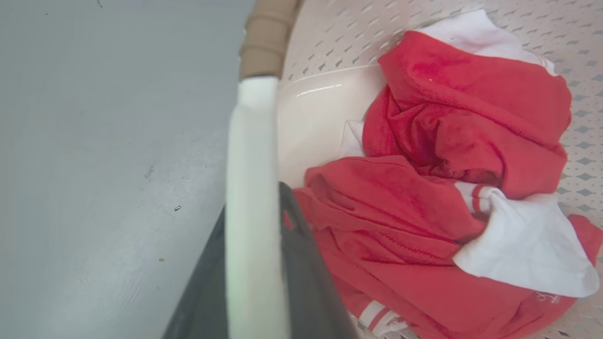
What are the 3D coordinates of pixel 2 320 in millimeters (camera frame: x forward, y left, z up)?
(378, 439, -224)

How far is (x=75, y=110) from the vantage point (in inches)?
16.44

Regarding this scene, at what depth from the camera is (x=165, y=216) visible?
0.427m

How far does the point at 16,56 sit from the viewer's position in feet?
1.312

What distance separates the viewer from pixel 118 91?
43.3cm

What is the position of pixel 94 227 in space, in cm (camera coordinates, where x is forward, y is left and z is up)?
(41.8, 31.1, -8.7)

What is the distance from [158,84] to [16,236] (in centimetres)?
31.3

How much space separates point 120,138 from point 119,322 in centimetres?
25.9

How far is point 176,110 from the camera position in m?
0.452

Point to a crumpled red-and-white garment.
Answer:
[429,206]

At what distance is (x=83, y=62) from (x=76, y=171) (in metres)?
0.167

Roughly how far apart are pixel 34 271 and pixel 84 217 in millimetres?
109

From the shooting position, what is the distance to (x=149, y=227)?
0.421m

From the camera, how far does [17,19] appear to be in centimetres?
40.0

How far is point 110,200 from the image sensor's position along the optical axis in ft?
1.399
